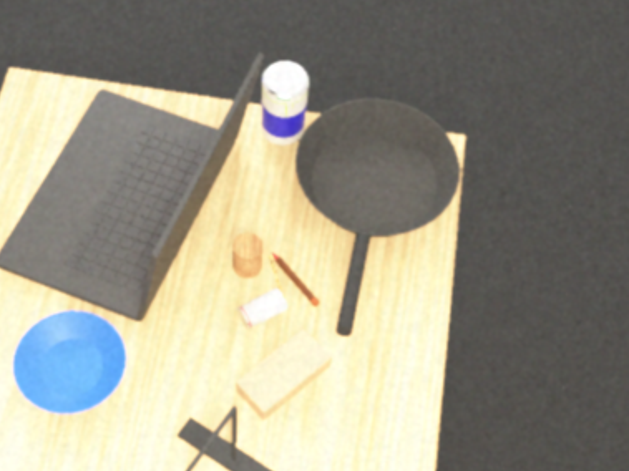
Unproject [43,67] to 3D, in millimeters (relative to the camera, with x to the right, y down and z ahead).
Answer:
(-640, -398, 2533)

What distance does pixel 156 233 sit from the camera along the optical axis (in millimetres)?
1518

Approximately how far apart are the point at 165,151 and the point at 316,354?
0.399 meters

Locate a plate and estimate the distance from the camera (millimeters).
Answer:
(68,362), 1417 millimeters

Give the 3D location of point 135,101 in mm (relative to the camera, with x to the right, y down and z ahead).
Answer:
(-273, -203, 1635)

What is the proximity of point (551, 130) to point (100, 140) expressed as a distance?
1284mm

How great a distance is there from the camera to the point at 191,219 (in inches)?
58.65

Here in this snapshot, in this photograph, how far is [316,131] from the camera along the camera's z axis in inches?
63.10

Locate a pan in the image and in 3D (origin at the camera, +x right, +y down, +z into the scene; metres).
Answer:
(375, 178), at (0.091, -0.085, 1.601)

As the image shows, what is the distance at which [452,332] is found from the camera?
2246mm

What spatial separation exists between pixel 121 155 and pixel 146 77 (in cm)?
99.4

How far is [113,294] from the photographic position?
1465mm

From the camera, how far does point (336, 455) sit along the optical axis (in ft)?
4.530

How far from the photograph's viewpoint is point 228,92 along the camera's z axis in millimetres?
2530

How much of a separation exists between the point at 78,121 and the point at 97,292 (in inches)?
11.62

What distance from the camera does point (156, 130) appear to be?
63.36 inches

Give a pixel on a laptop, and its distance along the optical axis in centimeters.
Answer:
[121,201], 154.1 centimeters
